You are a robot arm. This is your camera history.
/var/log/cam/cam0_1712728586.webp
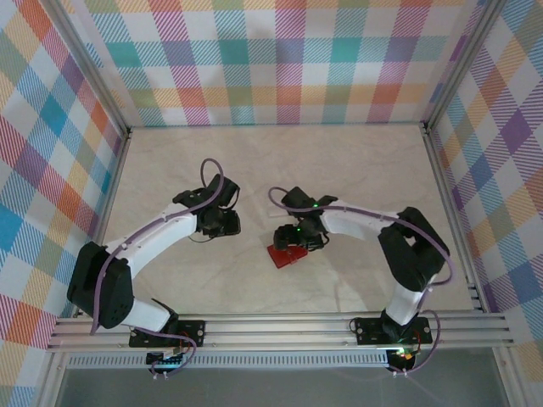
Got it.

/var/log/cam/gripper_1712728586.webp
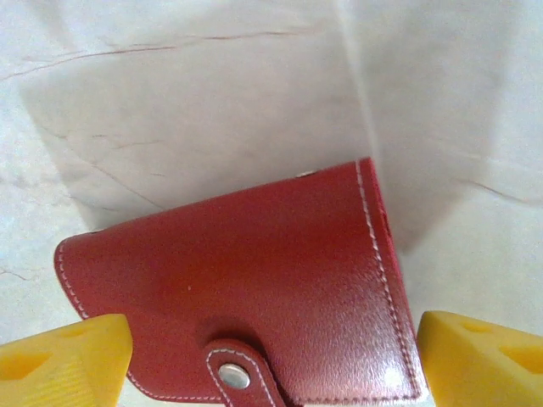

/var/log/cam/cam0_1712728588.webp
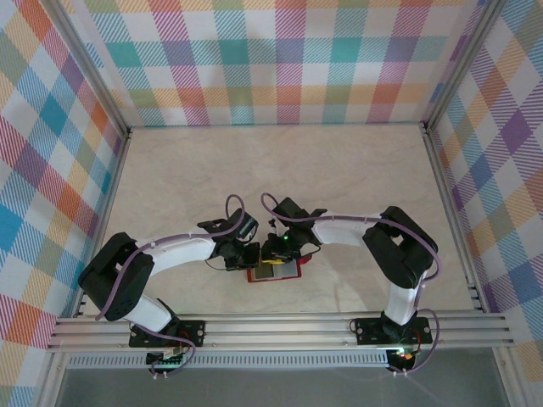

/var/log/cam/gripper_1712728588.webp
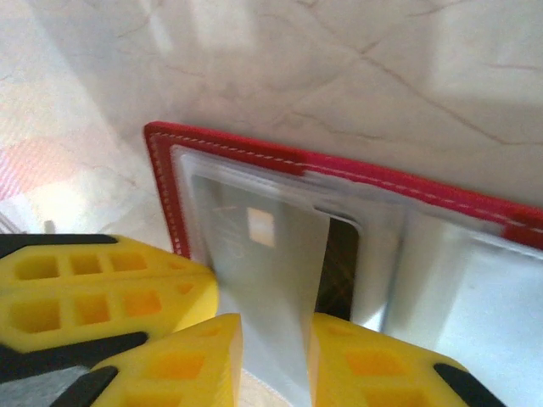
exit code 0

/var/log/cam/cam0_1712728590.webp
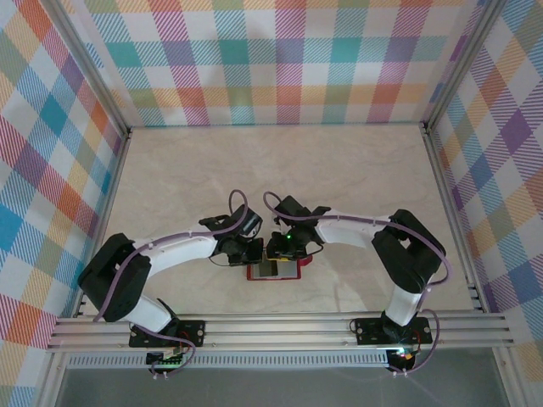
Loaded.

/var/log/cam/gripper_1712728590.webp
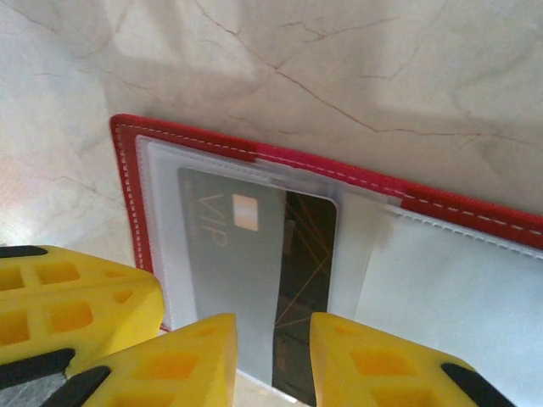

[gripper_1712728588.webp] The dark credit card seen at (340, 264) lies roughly 29mm from the fingertips.
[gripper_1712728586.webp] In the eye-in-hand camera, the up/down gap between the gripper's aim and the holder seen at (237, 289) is 14mm up.
